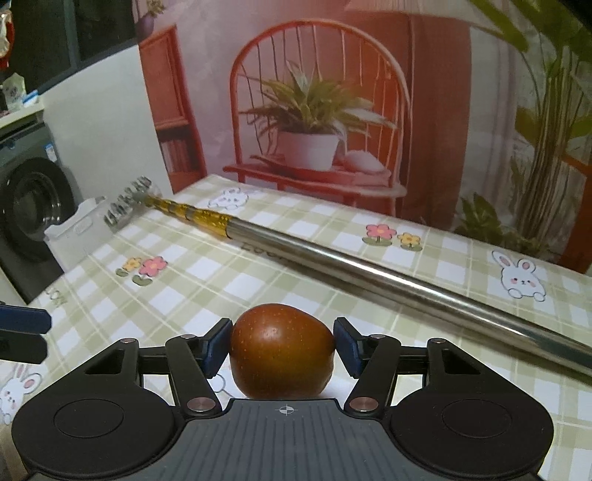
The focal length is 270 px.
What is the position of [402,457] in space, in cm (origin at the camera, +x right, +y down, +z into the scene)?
(2.2, 3.7, 3.8)

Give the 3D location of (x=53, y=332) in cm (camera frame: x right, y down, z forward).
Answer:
(-29.6, 9.6, 25.4)

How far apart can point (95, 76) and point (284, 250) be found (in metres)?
1.33

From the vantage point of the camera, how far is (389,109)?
43.1 centimetres

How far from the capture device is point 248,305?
0.890 ft

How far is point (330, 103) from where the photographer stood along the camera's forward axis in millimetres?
477

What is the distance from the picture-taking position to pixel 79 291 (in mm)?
313

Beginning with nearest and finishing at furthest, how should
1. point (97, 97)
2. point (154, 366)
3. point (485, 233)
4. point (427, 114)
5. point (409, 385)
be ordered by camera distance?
point (154, 366) < point (409, 385) < point (427, 114) < point (485, 233) < point (97, 97)

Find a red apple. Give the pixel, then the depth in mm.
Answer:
(283, 351), 117 mm

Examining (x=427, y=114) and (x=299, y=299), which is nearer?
(x=299, y=299)

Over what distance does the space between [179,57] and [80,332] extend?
67.5 centimetres

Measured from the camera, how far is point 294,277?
295 mm

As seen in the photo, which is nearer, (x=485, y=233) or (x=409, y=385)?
(x=409, y=385)

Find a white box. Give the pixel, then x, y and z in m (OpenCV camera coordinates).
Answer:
(76, 233), at (-0.844, -0.102, 0.896)

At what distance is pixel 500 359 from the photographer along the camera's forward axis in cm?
17.6

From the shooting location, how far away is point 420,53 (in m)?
0.33

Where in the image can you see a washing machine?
(30, 207)

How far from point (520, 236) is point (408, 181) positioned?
0.28 metres

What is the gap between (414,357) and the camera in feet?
0.27

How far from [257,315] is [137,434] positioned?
0.09 metres

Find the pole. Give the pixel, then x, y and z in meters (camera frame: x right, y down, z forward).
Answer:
(370, 270), at (0.083, 0.011, 0.253)
